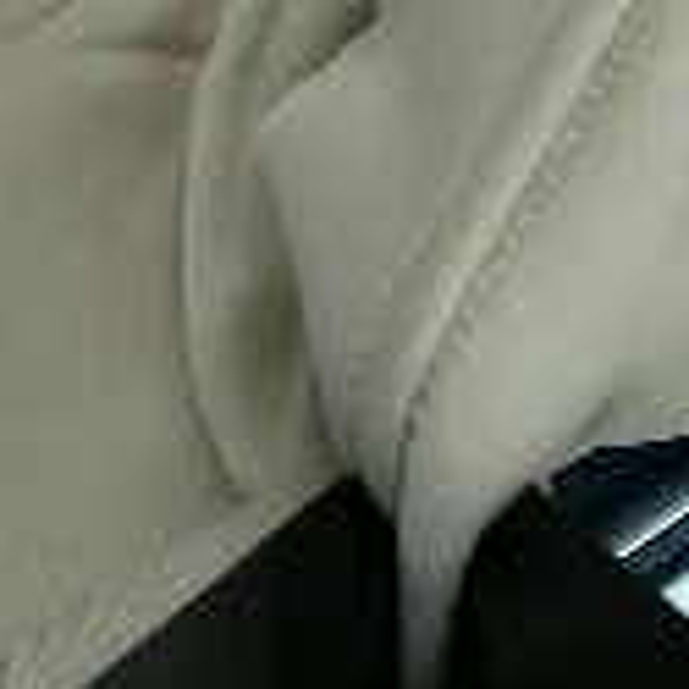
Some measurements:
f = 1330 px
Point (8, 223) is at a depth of 31.3 cm.
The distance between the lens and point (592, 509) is 36.6 cm.
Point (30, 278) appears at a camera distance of 31.2 cm.
